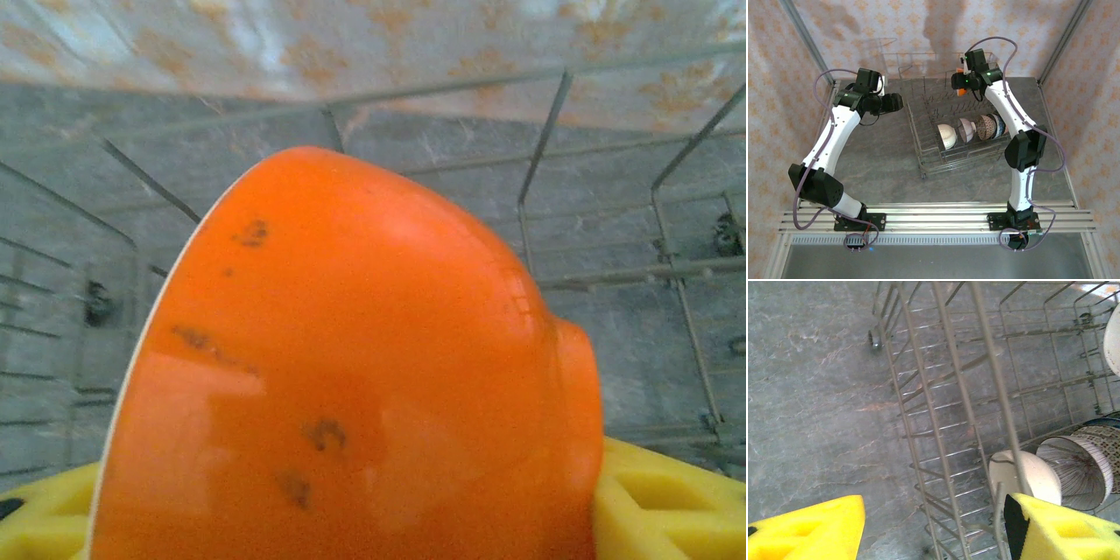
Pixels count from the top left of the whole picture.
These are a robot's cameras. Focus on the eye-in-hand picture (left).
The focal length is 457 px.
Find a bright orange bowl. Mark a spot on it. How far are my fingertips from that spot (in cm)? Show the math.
Where the fingertips would meet: at (379, 447), depth ≈ 9.3 cm
Bright orange bowl: at (349, 374), depth ≈ 5.7 cm
Forward = object depth - fingertip depth = 5.7 - 9.3 = -3.6 cm
Right of the fingertips ≈ -0.4 cm
Down from the fingertips ≈ -2.3 cm
Straight-line distance = √(forward² + right² + down²) = √((-3.6)² + (-0.4)² + (-2.3)²) = 4.3 cm
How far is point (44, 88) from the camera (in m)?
0.46
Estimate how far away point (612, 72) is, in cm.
32.8
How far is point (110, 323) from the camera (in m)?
0.37
